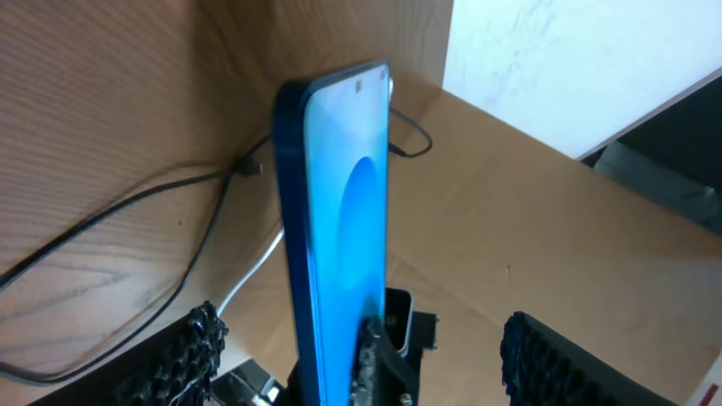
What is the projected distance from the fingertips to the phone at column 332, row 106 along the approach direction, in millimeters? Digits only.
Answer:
19
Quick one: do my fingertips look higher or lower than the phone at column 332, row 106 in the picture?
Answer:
lower
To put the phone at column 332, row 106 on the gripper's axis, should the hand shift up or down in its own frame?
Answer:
up
